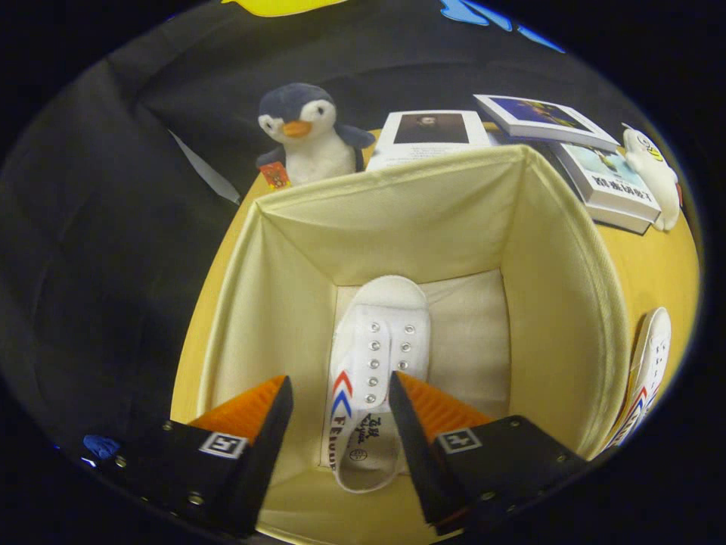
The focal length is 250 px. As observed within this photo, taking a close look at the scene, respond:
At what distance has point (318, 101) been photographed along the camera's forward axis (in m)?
0.229

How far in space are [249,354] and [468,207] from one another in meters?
0.180

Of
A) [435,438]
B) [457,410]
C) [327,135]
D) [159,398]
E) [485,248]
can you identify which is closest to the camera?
[435,438]

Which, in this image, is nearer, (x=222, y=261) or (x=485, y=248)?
(x=485, y=248)

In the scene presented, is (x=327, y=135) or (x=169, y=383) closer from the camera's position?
(x=327, y=135)

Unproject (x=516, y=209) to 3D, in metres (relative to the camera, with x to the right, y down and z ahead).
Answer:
(0.114, -0.054, 0.153)

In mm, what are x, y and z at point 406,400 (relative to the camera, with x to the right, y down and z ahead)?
(23, 73, 107)

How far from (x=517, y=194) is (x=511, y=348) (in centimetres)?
16.6

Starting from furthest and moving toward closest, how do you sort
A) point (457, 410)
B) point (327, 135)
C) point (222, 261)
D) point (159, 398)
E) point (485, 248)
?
point (159, 398)
point (222, 261)
point (327, 135)
point (485, 248)
point (457, 410)

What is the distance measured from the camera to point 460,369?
214mm

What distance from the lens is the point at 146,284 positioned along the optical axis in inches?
21.06

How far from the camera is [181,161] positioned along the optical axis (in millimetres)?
587

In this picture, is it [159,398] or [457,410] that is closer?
[457,410]

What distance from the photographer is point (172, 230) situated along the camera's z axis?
0.607m

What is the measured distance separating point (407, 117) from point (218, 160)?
26.62 inches

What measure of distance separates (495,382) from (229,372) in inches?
8.98

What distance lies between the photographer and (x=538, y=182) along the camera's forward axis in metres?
0.109

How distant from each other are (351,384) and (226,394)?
106 mm

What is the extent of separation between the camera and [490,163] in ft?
0.386

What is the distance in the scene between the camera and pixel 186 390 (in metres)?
0.307

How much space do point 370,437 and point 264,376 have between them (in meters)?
0.128

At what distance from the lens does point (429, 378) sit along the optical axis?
22.0cm

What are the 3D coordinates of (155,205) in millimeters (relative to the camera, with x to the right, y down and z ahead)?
(-628, -250, 538)
